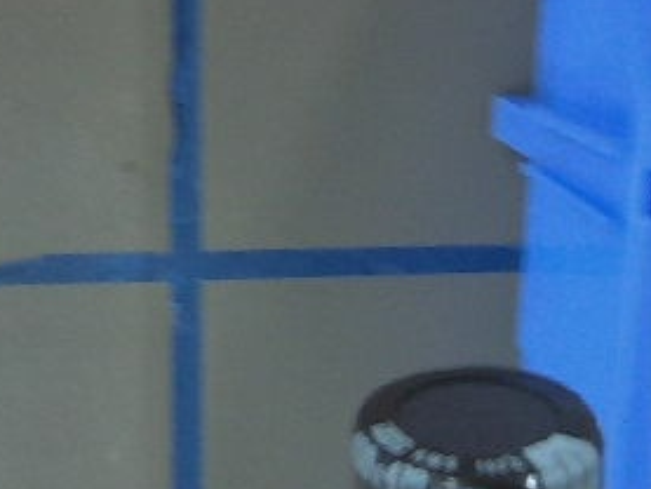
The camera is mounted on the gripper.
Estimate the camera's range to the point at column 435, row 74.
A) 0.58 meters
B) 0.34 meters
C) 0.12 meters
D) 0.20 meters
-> B
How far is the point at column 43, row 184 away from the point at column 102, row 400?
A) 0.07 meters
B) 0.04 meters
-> A
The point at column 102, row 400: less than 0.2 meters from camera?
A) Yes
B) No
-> B
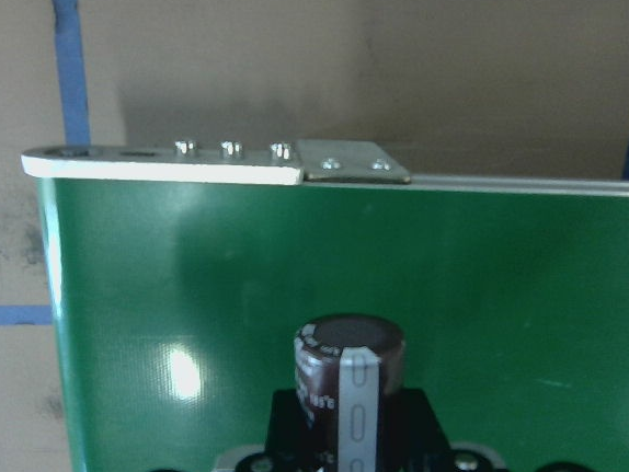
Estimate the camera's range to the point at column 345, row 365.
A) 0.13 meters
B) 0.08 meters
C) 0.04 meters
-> A
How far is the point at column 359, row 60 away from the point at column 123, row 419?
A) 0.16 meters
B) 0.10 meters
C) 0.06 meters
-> A
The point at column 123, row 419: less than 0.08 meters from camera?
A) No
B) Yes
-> A
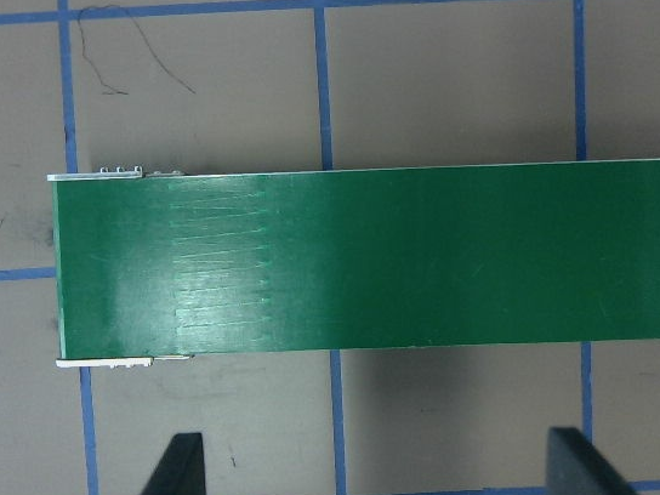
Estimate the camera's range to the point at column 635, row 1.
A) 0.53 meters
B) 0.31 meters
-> A
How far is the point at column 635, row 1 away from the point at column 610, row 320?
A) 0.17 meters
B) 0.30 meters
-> B
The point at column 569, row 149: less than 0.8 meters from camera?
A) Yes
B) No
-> A
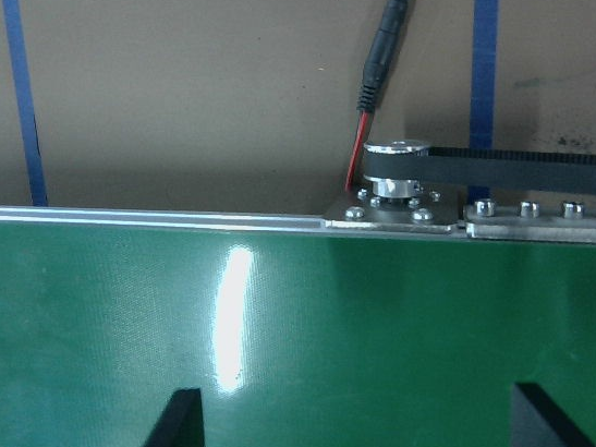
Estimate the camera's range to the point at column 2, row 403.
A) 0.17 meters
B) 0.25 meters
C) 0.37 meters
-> B
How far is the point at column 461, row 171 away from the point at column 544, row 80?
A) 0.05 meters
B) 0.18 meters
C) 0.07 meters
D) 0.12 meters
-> C
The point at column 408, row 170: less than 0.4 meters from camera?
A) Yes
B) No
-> A
